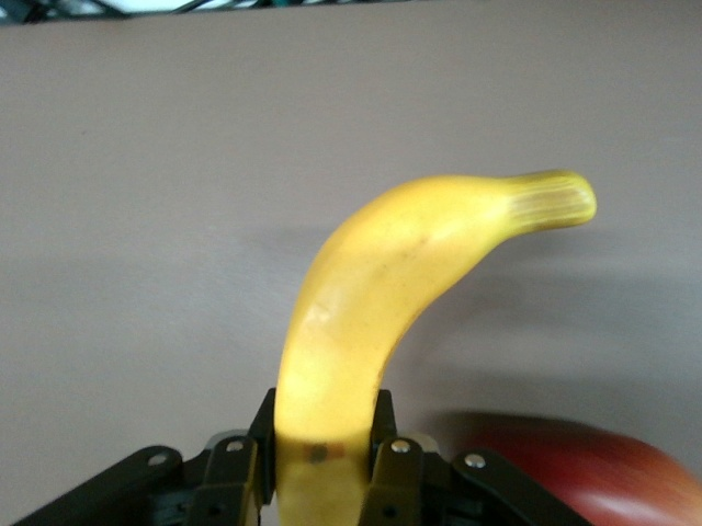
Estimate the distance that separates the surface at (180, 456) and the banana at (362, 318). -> Approximately 61 mm.
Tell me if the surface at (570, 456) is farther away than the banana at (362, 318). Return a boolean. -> True
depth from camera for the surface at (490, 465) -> Approximately 107 mm.
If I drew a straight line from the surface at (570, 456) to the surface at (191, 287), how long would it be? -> Approximately 232 mm.
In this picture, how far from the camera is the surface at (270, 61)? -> Approximately 276 mm.
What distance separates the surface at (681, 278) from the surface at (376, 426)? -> Approximately 202 mm.
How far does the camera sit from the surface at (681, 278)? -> Approximately 230 mm.
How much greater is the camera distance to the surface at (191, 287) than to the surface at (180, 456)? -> Approximately 162 mm.
